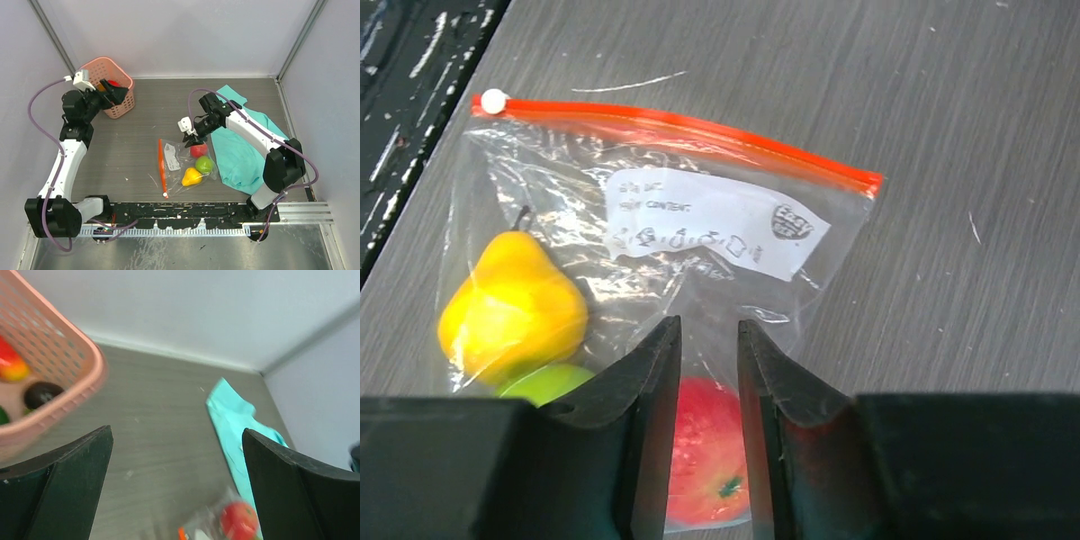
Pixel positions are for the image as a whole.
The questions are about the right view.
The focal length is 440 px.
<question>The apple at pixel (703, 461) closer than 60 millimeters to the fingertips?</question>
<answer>no</answer>
